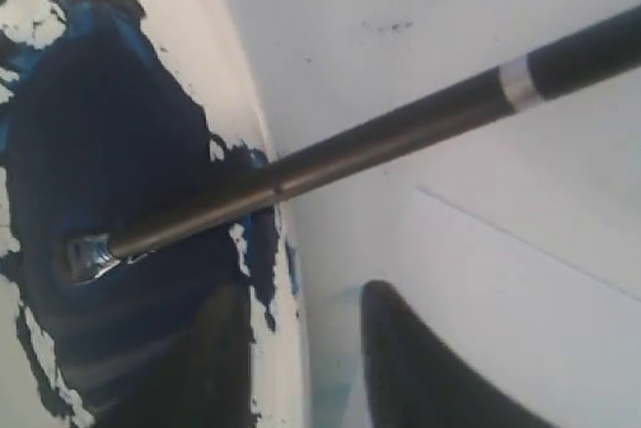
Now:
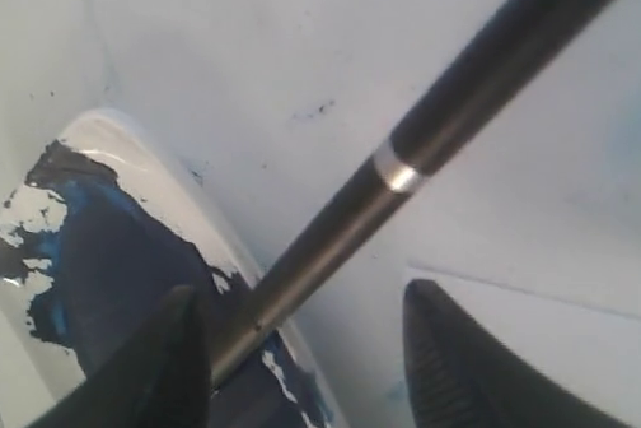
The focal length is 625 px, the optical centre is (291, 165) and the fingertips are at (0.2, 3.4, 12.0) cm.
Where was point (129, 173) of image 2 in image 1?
[161, 18]
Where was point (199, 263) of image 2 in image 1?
[200, 127]
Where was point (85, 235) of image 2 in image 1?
[74, 62]
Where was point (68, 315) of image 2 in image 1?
[13, 135]
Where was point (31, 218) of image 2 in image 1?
[18, 25]
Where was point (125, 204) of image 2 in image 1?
[138, 46]
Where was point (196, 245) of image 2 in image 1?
[205, 109]
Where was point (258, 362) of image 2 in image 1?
[224, 232]
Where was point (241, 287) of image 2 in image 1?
[241, 162]
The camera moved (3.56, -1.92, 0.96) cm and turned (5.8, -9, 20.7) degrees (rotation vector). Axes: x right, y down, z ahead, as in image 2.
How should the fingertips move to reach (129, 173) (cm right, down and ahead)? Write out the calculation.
In image 1: (161, 18)
Lens distortion: small
Corrected for the turn = (161, 18) rotated by (-5.8, 9, -20.7) degrees = (230, 121)
Parallax in x = 230 − 129 = 101 px
Pixels from centre = 230 − 291 = -61 px
Depth = (focal length × move right − pixels from centre × move ahead) / parallax = (625 × 3.56 − (-61) × 0.96) / 101 = (2225 − (-58.56)) / 101 = 2283.56 / 101 = 22.6 cm
Right of the camera = (x − centre x) × depth / focal length = (129 − 291) × 22.6 / 625 = -5.9 cm
Down from the camera = (y − centre y) × depth / focal length = (173 − 165) × 22.6 / 625 = 0.3 cm
From the fingertips = (right, down, depth) − fingertips = (-5.9, 0.3, 22.6) − (0.2, 3.4, 12.0) = (-6.1, -3.1, 10.6) cm
Between the fingers? no
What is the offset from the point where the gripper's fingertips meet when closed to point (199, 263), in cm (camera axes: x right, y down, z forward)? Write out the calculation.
In image 1: (200, 127)
Lens distortion: small
Corrected for the turn = (200, 127) rotated by (-5.8, 9, -20.7) degrees = (301, 206)
Parallax in x = 301 − 199 = 102 px
Pixels from centre = 301 − 291 = 10 px
Depth = (focal length × move right − pixels from centre × move ahead) / parallax = (625 × 3.56 − 10 × 0.96) / 102 = (2225 − 9.6) / 102 = 2215.4 / 102 = 21.7 cm
Right of the camera = (x − centre x) × depth / focal length = (199 − 291) × 21.7 / 625 = -3.2 cm
Down from the camera = (y − centre y) × depth / focal length = (263 − 165) × 21.7 / 625 = 3.4 cm
From the fingertips = (right, down, depth) − fingertips = (-3.2, 3.4, 21.7) − (0.2, 3.4, 12.0) = (-3.4, 0.0, 9.7) cm
Between the fingers? no
